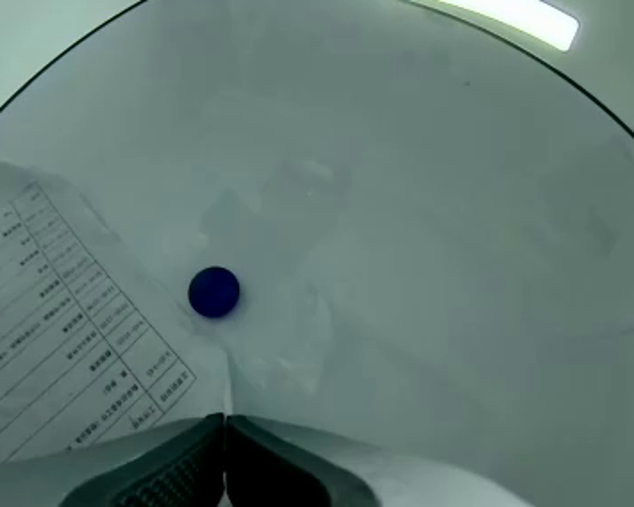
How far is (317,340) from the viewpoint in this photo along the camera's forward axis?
0.491 feet

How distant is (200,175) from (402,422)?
0.208 meters

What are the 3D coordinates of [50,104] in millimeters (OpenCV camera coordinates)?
(-338, -222, 227)

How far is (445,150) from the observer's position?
230 millimetres

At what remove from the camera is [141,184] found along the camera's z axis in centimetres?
17.8

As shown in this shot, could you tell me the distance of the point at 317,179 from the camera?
0.197 metres

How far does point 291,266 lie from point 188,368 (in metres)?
0.086

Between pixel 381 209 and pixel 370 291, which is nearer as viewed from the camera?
pixel 370 291

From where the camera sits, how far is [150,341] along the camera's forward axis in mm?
131

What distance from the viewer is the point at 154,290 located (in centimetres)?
14.5

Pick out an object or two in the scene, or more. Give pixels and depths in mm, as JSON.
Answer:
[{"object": "magnet", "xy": [215, 291], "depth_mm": 148}]

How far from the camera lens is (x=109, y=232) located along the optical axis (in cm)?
15.7

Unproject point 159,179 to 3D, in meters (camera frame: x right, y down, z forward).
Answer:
(-0.117, -0.061, 0.182)

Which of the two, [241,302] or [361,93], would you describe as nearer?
[241,302]

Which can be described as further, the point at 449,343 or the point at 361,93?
the point at 361,93

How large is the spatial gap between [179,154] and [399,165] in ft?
0.568

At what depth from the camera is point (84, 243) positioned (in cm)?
15.0

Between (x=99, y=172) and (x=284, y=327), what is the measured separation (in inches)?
8.13
